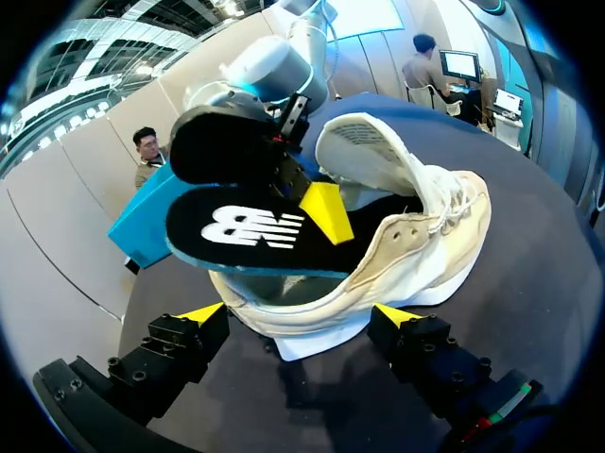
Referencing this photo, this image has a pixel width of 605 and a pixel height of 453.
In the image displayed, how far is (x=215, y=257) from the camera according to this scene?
0.260 feet

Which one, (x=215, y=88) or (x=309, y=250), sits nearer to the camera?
(x=309, y=250)

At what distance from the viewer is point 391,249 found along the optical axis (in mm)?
101

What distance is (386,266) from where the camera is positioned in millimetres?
105

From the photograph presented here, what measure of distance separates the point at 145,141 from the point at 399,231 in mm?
1804

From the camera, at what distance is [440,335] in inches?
2.28

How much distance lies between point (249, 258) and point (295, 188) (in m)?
0.06

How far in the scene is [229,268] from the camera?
0.08 m

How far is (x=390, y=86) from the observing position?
1.49 metres

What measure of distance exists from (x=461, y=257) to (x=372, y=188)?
9.7 centimetres

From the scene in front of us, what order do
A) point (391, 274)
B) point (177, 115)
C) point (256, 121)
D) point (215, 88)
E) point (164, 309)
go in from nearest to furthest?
point (391, 274) < point (256, 121) < point (215, 88) < point (164, 309) < point (177, 115)

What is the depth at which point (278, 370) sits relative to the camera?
16.1 centimetres

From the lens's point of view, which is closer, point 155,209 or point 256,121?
point 256,121

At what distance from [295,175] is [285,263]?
66 mm

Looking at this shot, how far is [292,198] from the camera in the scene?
134 millimetres

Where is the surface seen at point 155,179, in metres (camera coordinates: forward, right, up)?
(0.553, -0.511, 0.183)

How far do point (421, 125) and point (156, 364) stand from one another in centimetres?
57.2

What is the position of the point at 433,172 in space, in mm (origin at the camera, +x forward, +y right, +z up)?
(133, 110, 49)

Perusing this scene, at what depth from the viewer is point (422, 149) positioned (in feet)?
1.02

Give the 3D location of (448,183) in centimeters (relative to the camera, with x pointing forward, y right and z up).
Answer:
(12.1, 11.5, 3.7)

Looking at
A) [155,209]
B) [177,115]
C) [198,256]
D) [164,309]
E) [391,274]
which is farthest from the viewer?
[177,115]

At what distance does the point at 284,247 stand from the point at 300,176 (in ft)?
0.17
